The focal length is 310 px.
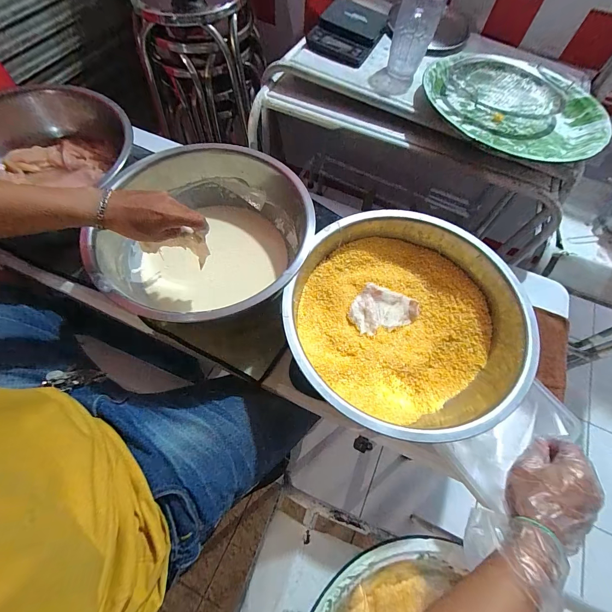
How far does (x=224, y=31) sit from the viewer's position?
2.615 feet

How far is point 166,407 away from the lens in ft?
1.591

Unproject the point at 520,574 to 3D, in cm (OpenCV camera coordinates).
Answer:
(19.1, 23.9, 27.3)

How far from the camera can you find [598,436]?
1010 millimetres

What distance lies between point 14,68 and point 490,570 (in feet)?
6.218

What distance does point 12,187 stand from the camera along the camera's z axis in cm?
36.0

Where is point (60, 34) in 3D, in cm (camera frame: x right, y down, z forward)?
(-91.1, -100.7, 114.0)

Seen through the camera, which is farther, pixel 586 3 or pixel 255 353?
pixel 586 3

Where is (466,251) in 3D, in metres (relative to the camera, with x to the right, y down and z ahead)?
(0.273, -0.092, 0.522)

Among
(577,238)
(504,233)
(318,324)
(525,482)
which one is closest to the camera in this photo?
(525,482)

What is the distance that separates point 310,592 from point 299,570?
2.9cm

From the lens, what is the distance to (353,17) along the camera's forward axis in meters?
0.676

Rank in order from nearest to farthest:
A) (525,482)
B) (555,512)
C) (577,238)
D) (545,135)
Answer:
(555,512) → (525,482) → (545,135) → (577,238)

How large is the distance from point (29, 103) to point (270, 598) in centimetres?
100.8

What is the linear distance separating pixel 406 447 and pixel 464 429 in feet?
2.029

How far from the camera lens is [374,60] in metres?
0.657

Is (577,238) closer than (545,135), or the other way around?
(545,135)

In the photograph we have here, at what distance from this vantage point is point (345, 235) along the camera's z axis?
0.534m

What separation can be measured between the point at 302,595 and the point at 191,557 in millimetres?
181

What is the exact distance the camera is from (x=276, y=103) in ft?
2.108

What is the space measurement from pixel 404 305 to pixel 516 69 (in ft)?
1.877

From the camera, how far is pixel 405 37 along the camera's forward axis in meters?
0.575

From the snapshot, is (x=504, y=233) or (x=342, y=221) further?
(x=504, y=233)
